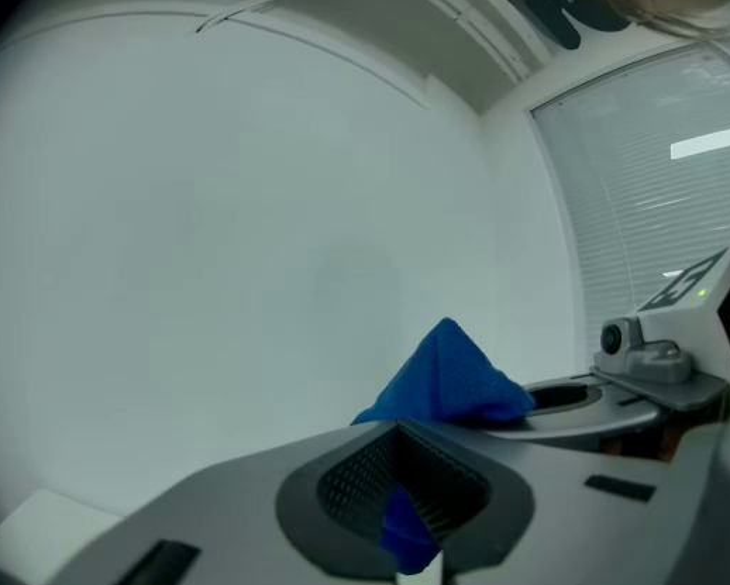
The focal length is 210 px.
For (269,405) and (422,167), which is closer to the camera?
(269,405)

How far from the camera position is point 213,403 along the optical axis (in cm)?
29.5

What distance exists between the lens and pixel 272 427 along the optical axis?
1.069 ft

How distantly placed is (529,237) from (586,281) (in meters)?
0.26

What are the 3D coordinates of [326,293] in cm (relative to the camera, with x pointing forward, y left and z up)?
(42.0, 7.6, -0.2)

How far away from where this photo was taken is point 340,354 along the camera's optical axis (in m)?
0.41

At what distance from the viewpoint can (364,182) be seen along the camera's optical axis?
0.51m

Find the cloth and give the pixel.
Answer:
(407, 527)

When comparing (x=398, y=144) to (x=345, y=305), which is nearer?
(x=345, y=305)

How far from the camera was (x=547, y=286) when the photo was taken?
53.1 centimetres

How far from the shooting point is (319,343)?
1.298ft

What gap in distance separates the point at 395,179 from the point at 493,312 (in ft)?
1.76

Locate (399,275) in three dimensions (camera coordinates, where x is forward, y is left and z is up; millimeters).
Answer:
(503, -82, 41)

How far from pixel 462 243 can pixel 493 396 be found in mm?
656

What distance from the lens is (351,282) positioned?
0.45 metres

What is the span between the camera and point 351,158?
50.8 centimetres

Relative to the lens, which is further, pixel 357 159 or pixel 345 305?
pixel 357 159

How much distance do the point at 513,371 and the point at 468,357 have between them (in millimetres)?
683
